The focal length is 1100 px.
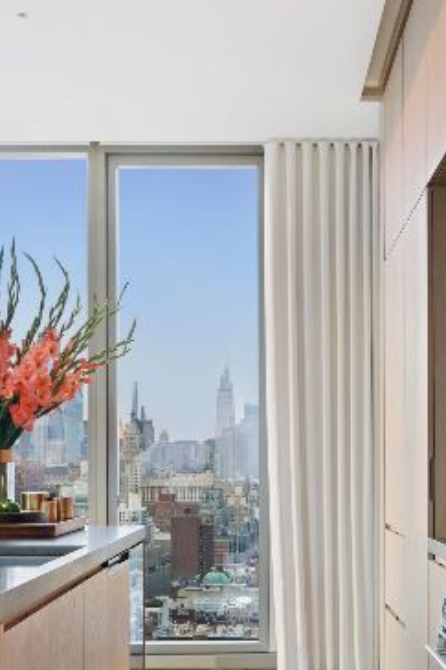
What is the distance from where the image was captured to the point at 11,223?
561 centimetres

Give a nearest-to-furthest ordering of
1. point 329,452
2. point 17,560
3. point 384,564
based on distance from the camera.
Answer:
point 17,560 < point 384,564 < point 329,452

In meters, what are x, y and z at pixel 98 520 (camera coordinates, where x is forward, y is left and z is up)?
(5.35, 0.61, -0.90)

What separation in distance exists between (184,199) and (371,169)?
3.09ft

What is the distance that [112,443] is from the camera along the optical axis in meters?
5.43

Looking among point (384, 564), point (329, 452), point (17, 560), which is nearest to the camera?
point (17, 560)

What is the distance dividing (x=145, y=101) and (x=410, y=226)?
164cm

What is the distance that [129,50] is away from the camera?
438 centimetres

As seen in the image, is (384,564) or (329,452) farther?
(329,452)

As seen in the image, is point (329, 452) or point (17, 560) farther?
point (329, 452)

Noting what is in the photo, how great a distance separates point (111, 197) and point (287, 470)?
1.60 meters

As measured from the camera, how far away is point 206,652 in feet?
17.3

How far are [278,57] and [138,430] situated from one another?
196cm

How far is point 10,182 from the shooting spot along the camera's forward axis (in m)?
5.63

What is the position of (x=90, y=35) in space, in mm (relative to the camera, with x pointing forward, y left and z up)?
(4262, 477, 1083)

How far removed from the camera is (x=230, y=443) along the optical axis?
5.47 m

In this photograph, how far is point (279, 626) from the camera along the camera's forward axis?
16.7 ft

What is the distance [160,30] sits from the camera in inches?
165

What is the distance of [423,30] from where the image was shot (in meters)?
3.48

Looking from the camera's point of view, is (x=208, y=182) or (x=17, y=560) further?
(x=208, y=182)

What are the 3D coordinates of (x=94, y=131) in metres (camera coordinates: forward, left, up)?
(5.33, 0.59, 0.93)

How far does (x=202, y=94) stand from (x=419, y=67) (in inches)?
57.4

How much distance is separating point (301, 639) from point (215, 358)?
4.74 ft
